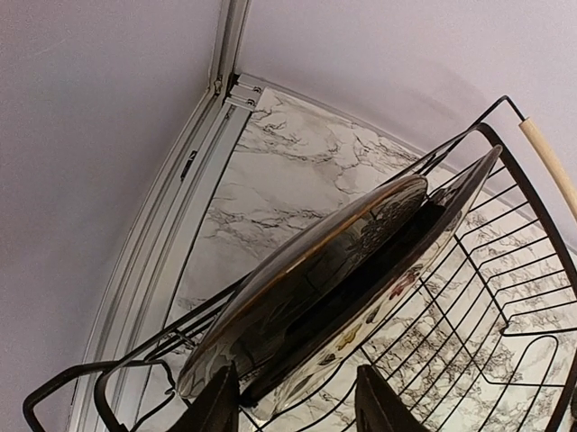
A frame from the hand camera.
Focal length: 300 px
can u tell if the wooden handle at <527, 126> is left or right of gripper Right
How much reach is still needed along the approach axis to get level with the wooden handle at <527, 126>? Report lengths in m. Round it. ~0.21 m
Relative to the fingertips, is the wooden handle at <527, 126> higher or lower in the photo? Higher
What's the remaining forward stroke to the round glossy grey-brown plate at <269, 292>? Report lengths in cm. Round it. ~2 cm
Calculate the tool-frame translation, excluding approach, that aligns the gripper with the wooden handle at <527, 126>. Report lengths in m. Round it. 0.25 m to the right and 0.08 m up
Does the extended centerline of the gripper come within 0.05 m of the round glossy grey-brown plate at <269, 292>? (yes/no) Yes
